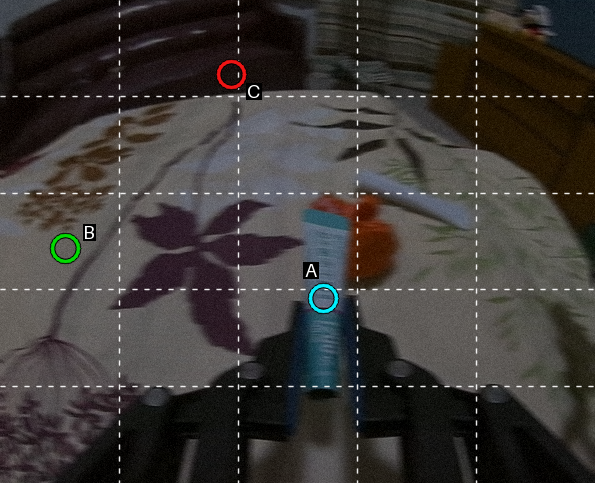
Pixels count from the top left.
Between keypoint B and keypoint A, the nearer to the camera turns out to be keypoint A.
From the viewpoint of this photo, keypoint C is 58 inches away.
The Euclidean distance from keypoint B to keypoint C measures 61 inches.
